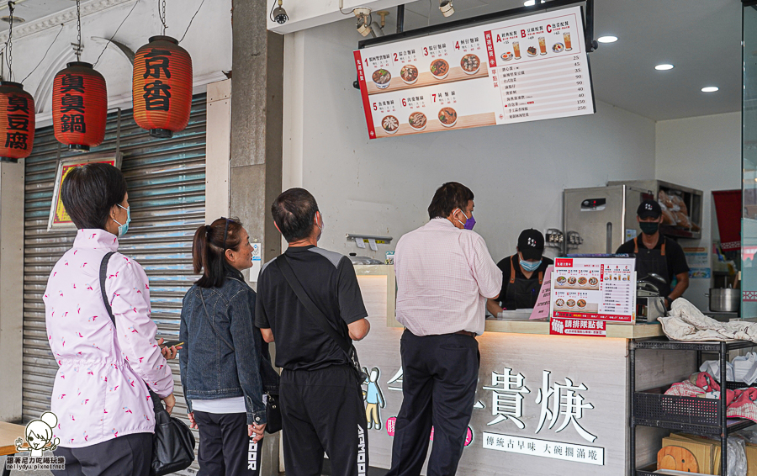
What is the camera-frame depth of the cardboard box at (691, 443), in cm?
338.9
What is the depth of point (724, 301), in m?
5.992
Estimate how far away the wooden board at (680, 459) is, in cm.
346.9
